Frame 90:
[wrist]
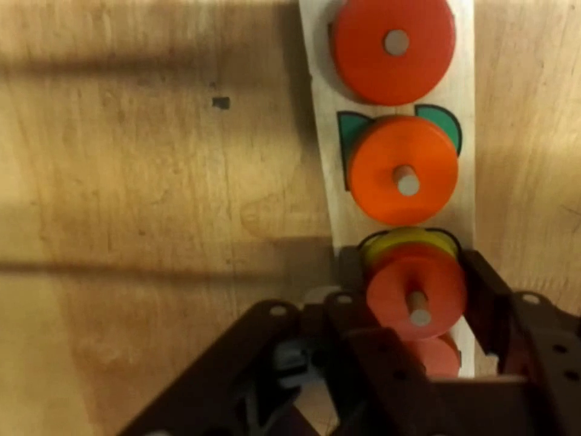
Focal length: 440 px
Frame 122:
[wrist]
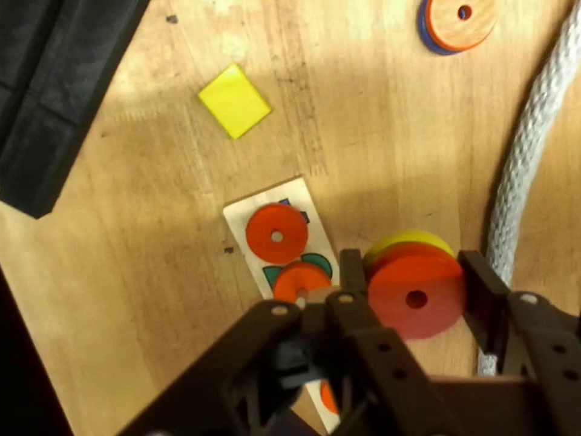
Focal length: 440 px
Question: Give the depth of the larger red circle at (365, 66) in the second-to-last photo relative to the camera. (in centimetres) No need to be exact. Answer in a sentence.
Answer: The z-distance from the camera to the larger red circle at (365, 66) in the second-to-last photo is 13 cm.

